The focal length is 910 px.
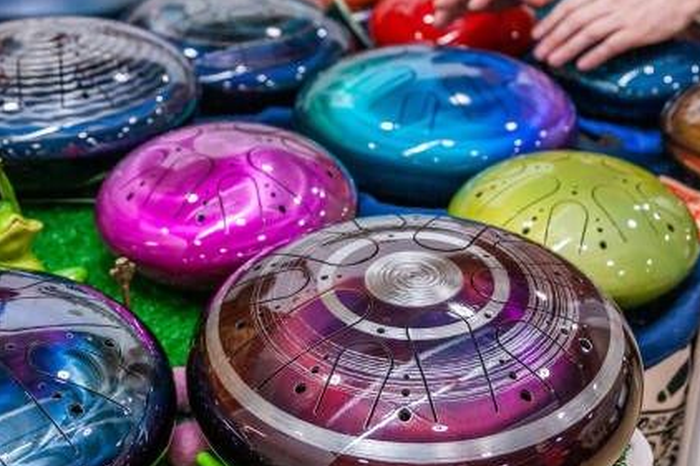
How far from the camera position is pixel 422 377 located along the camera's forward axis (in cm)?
66

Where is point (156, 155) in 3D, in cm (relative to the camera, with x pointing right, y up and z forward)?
(-22, 9, 102)

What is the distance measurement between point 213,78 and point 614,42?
58cm

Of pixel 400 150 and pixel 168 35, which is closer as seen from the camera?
pixel 400 150

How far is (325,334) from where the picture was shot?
69cm

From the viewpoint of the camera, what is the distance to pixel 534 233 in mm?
954

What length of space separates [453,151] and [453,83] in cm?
11

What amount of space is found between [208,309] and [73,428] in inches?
7.2

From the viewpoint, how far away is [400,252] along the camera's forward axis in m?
0.77

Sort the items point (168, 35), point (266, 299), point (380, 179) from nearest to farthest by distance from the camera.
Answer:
point (266, 299) < point (380, 179) < point (168, 35)

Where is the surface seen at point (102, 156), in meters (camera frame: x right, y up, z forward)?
(-0.31, 0.10, 1.12)

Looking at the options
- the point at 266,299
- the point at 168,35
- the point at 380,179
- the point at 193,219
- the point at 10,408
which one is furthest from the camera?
the point at 168,35

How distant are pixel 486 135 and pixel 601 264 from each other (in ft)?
0.83

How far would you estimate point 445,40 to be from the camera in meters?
1.43

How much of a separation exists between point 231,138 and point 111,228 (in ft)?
0.56

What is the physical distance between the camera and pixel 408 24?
145 centimetres

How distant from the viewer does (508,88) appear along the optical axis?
118cm

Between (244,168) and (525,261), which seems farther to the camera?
(244,168)

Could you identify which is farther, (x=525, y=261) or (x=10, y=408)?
(x=525, y=261)

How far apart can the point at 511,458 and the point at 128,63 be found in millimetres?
770

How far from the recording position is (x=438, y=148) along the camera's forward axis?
1.10 meters

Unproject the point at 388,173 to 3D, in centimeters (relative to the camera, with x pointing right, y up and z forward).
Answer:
(5, 7, 113)

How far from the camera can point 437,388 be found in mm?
652
